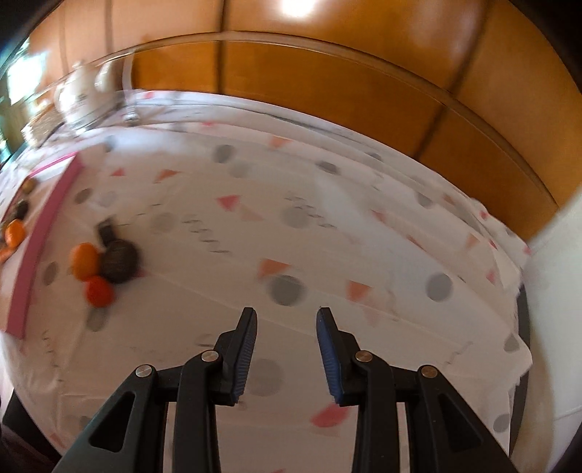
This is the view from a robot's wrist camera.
**Tell which is farther away: the spot at pixel (179, 235) or the spot at pixel (375, 140).**
The spot at pixel (375, 140).

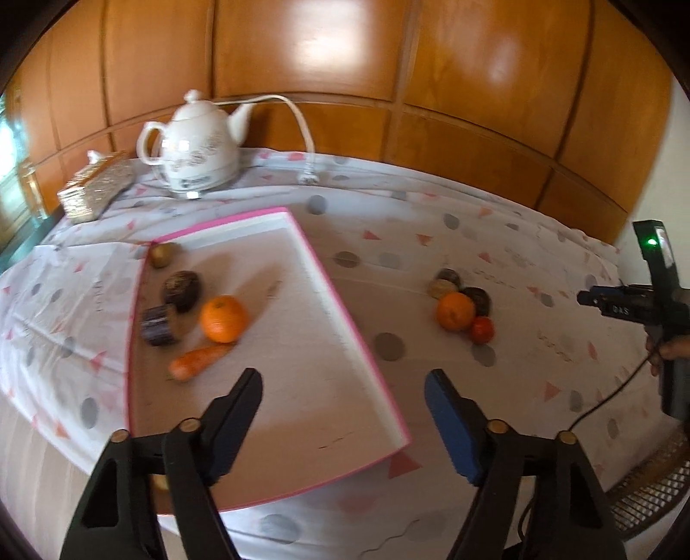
**Tell which is farther away: the spot at pixel (122, 239) or the spot at pixel (161, 363).**
The spot at pixel (122, 239).

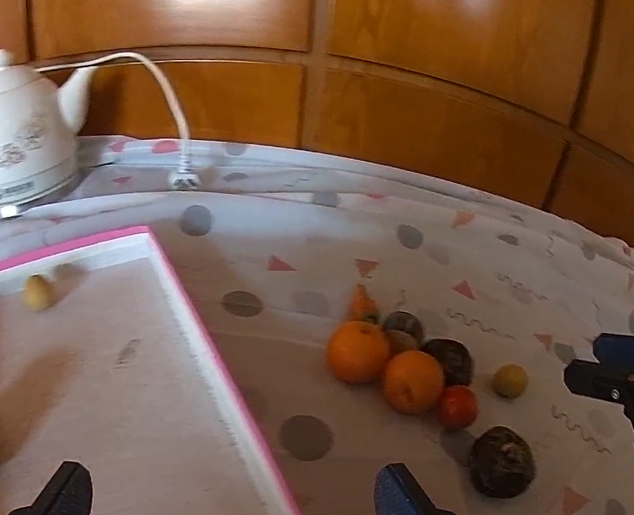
**Tell which is farther away: the spot at pixel (27, 326) or the spot at pixel (187, 418).**
The spot at pixel (27, 326).

